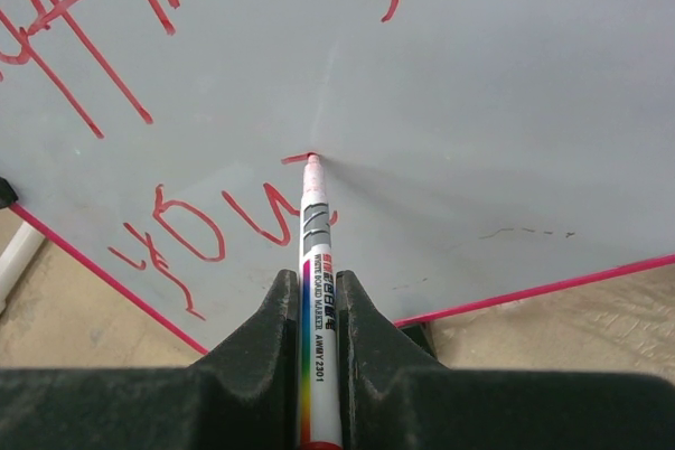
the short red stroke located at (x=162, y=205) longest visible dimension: 0.046 metres
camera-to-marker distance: 0.094 metres
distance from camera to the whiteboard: 0.183 metres
